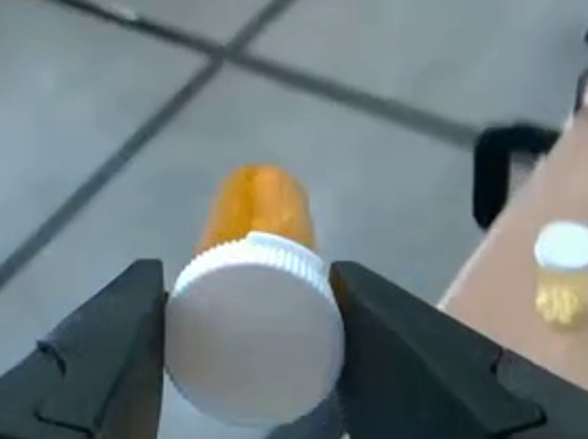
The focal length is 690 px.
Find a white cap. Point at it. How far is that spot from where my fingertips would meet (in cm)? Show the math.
Where the fingertips would meet: pixel (259, 296), depth ≈ 11.0 cm
White cap: pixel (255, 317), depth ≈ 9.3 cm
Forward = object depth − fingertip depth = 9.3 − 11.0 = -1.7 cm
Right of the fingertips ≈ -0.2 cm
Down from the fingertips ≈ 0.0 cm
Distance = √(forward² + right² + down²) = √((-1.7)² + (-0.2)² + 0.0²) = 1.7 cm
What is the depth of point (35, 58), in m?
2.58
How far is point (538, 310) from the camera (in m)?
0.37
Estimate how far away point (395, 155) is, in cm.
174.9
